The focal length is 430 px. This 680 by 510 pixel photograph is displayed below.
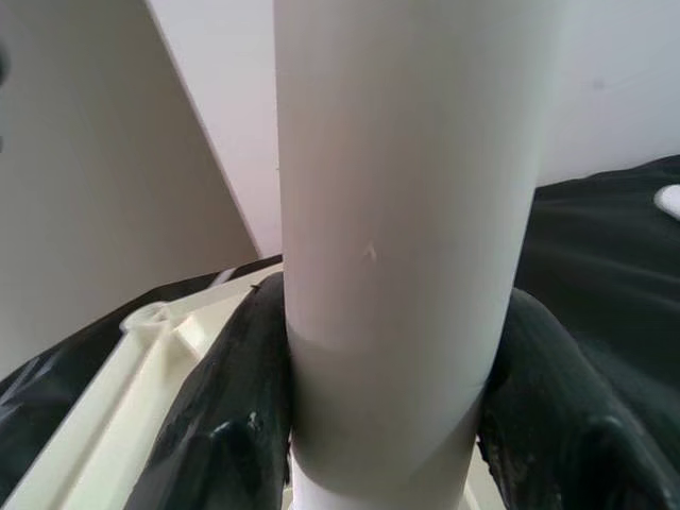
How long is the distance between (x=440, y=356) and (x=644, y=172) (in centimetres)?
61.3

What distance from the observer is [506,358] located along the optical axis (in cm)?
6.6

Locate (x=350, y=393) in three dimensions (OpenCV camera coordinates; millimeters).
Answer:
(1, 22, 65)

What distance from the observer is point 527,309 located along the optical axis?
0.071m

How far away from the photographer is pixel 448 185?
0.180 feet

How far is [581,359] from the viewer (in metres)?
0.062

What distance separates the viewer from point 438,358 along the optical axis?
2.40 inches

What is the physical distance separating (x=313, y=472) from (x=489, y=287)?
0.046m

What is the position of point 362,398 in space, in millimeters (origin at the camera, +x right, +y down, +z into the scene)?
(3, 23, 64)

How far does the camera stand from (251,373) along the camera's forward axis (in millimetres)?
61

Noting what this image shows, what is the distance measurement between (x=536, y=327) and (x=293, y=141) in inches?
1.84

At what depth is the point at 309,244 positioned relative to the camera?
0.061 m

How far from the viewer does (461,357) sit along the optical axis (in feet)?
0.204

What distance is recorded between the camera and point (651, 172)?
534mm

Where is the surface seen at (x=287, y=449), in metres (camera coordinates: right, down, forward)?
(-0.009, 0.033, 0.070)

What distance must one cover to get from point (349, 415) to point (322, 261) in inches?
1.01
